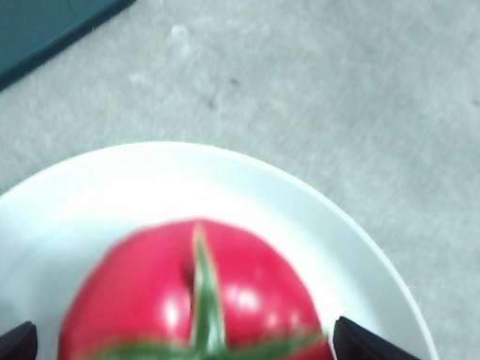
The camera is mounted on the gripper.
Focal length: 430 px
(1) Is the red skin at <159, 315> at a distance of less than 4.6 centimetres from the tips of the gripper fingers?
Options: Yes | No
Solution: Yes
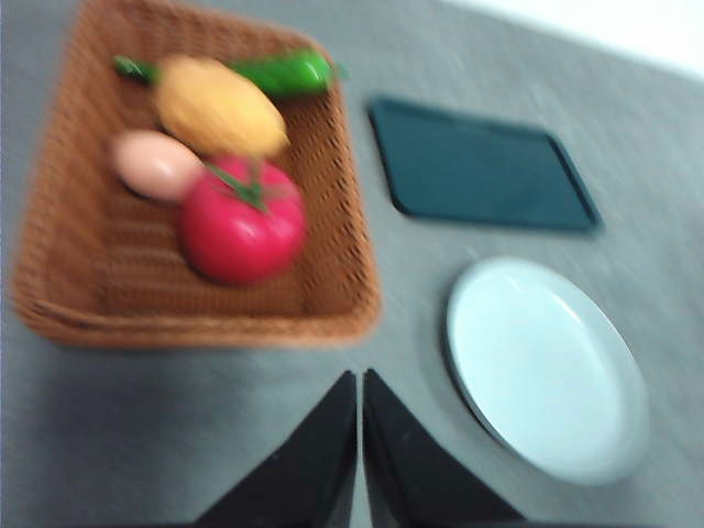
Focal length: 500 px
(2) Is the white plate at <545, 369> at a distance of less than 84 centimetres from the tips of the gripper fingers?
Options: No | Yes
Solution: Yes
